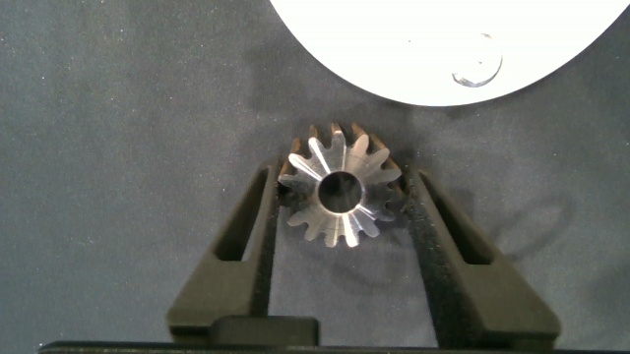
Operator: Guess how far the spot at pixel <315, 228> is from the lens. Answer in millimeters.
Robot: From the viewpoint of this photo, the spot at pixel <315, 228> is 120 mm away.
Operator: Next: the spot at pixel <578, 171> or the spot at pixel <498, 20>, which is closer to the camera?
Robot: Between the spot at pixel <578, 171> and the spot at pixel <498, 20>, the one more in the foreground is the spot at pixel <498, 20>.
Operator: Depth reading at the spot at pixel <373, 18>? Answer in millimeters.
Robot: The spot at pixel <373, 18> lies at roughly 107 mm from the camera.
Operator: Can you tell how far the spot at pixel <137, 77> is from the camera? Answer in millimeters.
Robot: The spot at pixel <137, 77> is at a depth of 117 mm.
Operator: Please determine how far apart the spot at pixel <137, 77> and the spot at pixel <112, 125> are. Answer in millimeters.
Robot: As the crow flies, the spot at pixel <137, 77> to the spot at pixel <112, 125> is 22 mm.
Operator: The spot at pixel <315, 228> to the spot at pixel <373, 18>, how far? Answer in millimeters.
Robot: distance from the spot at pixel <315, 228> to the spot at pixel <373, 18> is roughly 77 mm
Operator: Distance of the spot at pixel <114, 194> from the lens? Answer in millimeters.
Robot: Measured from the camera, the spot at pixel <114, 194> is 133 mm away.
